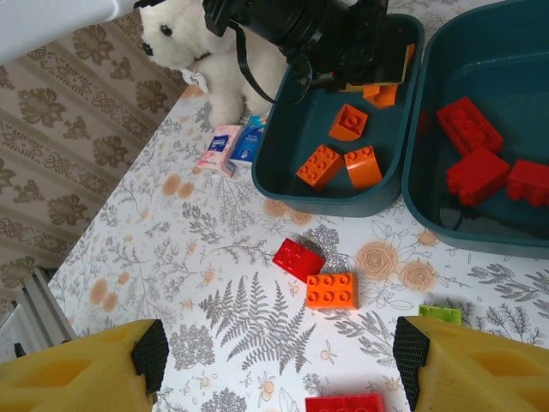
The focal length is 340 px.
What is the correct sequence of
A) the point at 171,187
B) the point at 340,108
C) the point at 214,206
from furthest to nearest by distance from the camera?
the point at 171,187 → the point at 214,206 → the point at 340,108

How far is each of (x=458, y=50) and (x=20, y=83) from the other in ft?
2.08

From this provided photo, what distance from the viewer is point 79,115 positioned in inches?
23.96

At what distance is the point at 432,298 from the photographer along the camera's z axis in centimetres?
29.6

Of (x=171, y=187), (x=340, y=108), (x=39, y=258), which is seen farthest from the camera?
(x=39, y=258)

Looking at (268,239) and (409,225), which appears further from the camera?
(268,239)

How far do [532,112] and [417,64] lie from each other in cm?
11.9

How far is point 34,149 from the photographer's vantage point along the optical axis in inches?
22.71

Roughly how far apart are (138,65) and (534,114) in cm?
64.6

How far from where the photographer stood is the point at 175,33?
410 millimetres

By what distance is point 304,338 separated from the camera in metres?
0.34

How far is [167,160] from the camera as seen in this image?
1.926 feet

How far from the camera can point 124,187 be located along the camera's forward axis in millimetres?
618

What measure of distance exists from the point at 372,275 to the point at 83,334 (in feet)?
1.44

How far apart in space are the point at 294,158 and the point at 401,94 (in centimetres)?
14.7

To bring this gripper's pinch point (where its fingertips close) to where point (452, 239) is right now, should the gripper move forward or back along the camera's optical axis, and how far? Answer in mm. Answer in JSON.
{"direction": "forward", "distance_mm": 167}

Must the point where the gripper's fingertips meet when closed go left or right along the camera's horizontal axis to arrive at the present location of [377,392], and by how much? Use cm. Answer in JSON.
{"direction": "right", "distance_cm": 8.6}

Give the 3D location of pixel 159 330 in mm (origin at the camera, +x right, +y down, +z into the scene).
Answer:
(-31, 33, 89)

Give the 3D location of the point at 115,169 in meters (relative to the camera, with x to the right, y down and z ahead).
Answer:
(-0.335, -0.075, 0.691)

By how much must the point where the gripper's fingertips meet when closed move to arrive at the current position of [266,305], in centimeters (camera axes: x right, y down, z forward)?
(-1.3, 7.5, 28.0)

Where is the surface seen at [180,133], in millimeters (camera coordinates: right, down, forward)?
(-175, -131, 606)

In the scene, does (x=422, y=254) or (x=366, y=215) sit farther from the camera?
(x=366, y=215)

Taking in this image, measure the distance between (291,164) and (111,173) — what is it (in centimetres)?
44.7

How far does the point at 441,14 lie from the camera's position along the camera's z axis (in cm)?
43.3

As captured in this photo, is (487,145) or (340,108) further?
(340,108)

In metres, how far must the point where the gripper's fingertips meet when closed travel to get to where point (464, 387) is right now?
0.05

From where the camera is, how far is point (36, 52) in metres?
0.53
